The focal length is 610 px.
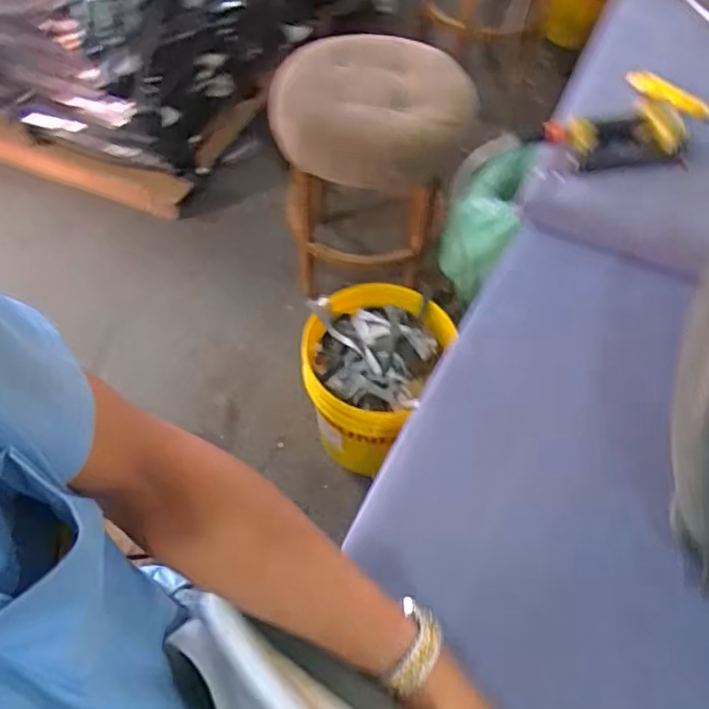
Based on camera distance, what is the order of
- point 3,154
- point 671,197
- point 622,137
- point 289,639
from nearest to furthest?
1. point 289,639
2. point 671,197
3. point 622,137
4. point 3,154

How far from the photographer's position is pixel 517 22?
2.399 metres

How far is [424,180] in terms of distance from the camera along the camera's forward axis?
4.080 ft

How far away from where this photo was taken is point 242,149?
201.3 centimetres

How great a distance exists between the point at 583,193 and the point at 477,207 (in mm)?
283

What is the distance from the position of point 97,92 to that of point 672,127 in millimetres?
1529

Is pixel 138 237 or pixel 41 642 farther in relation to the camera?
pixel 138 237

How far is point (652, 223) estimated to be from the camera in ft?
2.844

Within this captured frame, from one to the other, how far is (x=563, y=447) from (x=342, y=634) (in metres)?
0.473

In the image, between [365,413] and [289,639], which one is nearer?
[289,639]

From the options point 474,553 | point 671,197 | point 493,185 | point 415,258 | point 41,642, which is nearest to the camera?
point 41,642

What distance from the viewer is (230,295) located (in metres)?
1.833

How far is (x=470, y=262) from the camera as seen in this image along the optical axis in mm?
1234

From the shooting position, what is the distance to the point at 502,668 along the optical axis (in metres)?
0.709

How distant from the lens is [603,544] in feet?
2.408

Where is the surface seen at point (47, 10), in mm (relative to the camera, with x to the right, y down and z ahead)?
(-782, -876, 1550)

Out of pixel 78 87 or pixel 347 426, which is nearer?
pixel 347 426

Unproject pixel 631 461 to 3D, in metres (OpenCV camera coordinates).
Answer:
(0.335, 0.130, 0.737)

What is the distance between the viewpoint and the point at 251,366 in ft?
5.537

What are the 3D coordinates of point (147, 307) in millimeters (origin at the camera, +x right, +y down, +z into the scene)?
(-620, -142, 1826)

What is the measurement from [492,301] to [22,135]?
6.486ft

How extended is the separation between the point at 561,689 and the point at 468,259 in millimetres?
795

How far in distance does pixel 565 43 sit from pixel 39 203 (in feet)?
6.821
